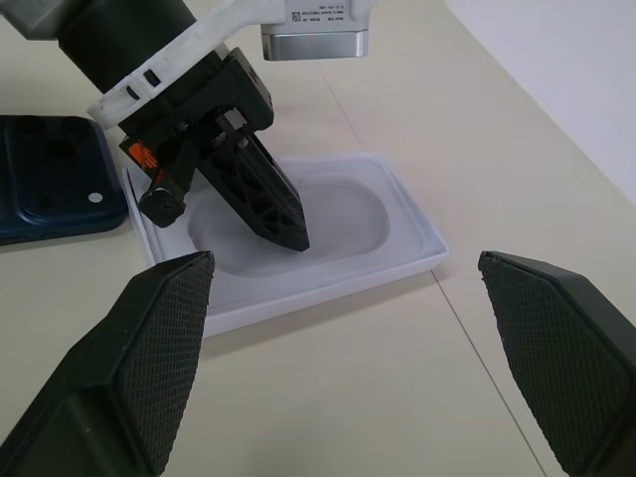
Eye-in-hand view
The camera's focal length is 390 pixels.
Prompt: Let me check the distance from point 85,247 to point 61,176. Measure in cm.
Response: 3.8 cm

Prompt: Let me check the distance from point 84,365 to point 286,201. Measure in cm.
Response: 14.8 cm

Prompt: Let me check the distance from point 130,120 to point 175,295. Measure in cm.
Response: 10.2 cm

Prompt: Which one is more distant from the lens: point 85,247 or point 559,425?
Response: point 85,247

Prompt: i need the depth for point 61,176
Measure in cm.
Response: 19.2 cm

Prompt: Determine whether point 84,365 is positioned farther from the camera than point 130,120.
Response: no

